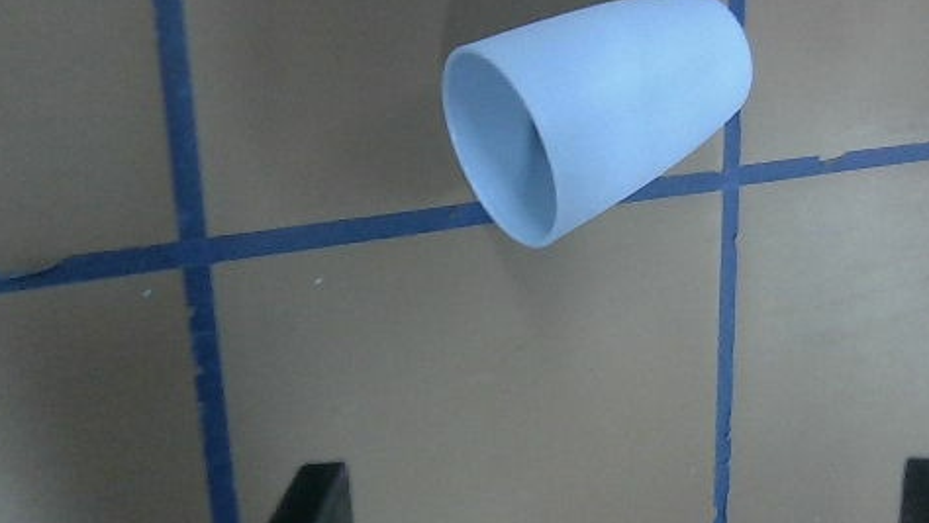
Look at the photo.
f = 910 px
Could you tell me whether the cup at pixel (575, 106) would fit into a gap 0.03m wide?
no
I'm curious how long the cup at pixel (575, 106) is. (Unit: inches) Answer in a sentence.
The span of the cup at pixel (575, 106) along its longest direction is 5in.
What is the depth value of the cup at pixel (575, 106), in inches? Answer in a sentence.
From the viewpoint of this photo, the cup at pixel (575, 106) is 12in away.
